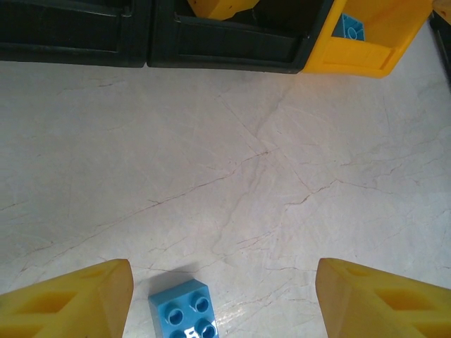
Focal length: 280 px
Along the approach direction, how far is the blue brick at column 182, row 308 past the fingertips?
[1] 4 cm [2] 2 cm
1
Determine the axial distance between the fingertips and the yellow-orange bin at column 392, row 21.
[1] 22 cm [2] 34 cm
1
Say whether the arm needs to shift left or right to align with the yellow-orange bin at column 392, row 21.
[1] left [2] right
2
What direction, left or right, puts the gripper in line with the blue brick at column 182, row 308?
[1] left [2] right
1
My hand camera: how far up or down to the yellow-orange bin at column 392, row 21 from my aim?
[1] down: 8 cm [2] up: 8 cm
2
